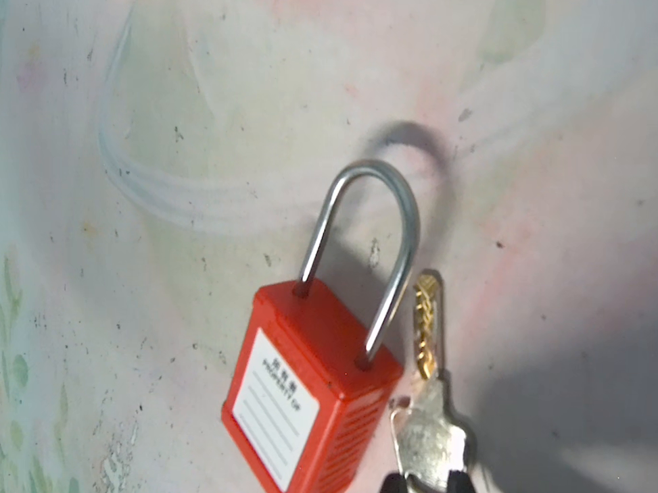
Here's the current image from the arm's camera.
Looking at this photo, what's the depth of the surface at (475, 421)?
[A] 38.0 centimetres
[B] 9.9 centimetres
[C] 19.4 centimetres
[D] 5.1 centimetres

[B]

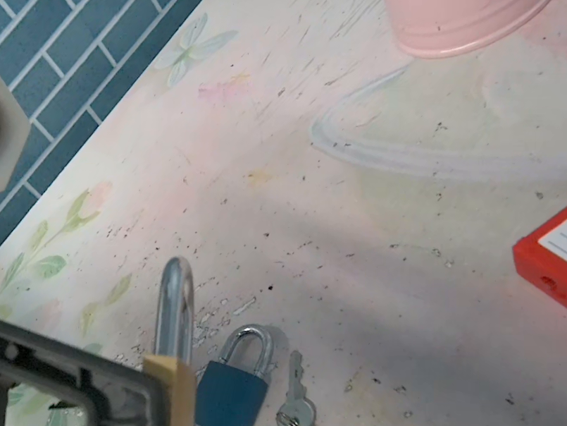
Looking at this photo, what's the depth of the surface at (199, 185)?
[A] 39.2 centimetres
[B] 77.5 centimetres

[A]

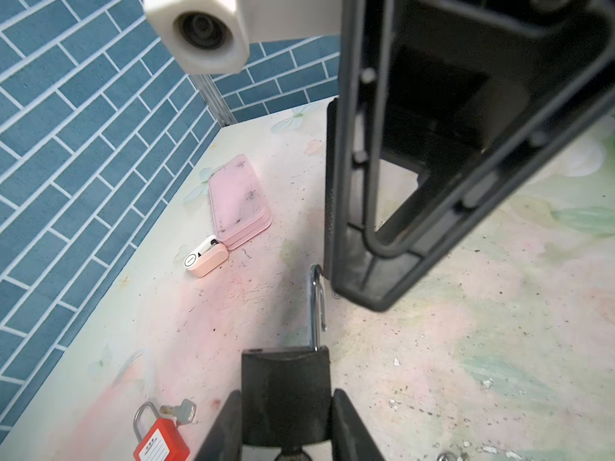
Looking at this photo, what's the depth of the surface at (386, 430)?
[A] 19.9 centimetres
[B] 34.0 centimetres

[A]

